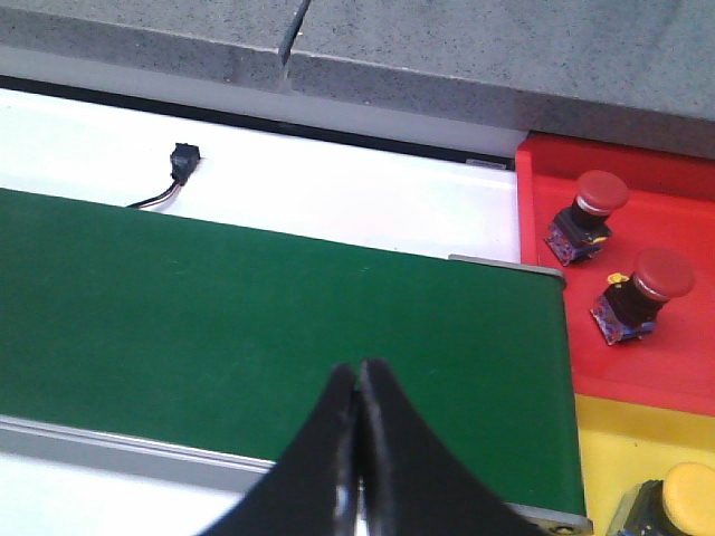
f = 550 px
Operator: With a left-right mirroring error, which side of the gripper would the red button at pixel [664, 270] show up on in the camera image, left or right?
Robot: left
Operator: If air were blown at the red tray at pixel [666, 369] from the outside inward toward the photo's middle, which way would the red tray at pixel [666, 369] be pushed, right or left?
Robot: left
Operator: Which way, right or left, is the correct direction to pan the camera to centre the yellow button at pixel [688, 485]?
Robot: right
Operator: If a level laser beam moves downward across the image from its top, which of the red button at pixel [664, 270] or the yellow button at pixel [688, 485] does it cross first?
Robot: the red button
Operator: After turning this image 90 degrees to the right, is the red tray at pixel [666, 369] in the bottom or top half?
Robot: bottom
